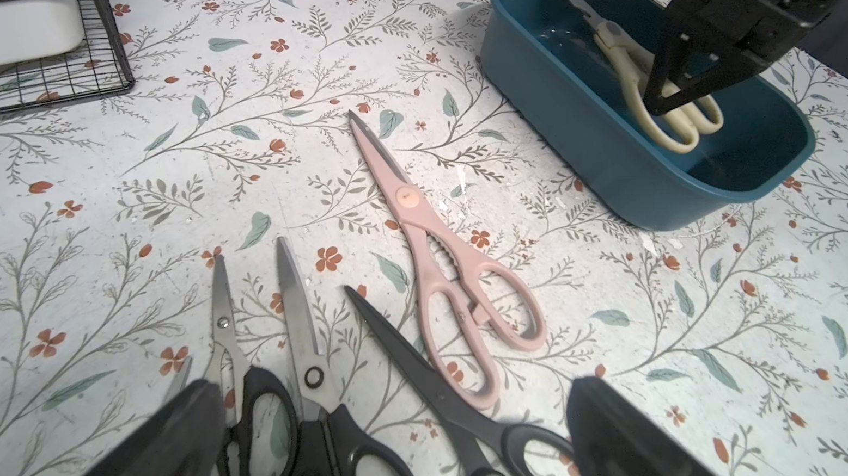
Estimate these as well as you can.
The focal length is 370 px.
[request] Which is more near to the fingers, the dark teal storage box at (575, 116) or the pale-yellow shears at (626, 72)?
[reply] The dark teal storage box.
